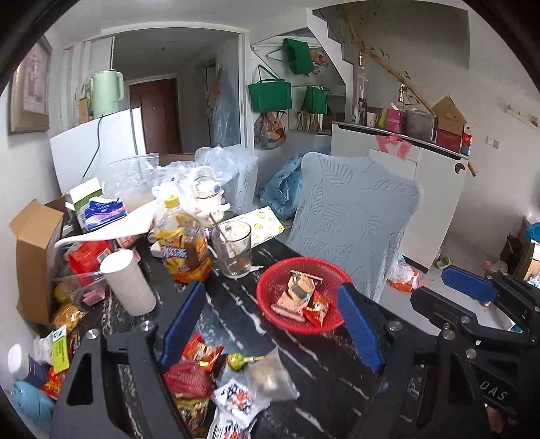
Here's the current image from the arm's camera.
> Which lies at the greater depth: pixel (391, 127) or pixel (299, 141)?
Pixel (299, 141)
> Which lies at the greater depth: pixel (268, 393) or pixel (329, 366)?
Pixel (329, 366)
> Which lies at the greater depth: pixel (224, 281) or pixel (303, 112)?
Pixel (303, 112)
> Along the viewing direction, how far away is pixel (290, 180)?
68.3 in
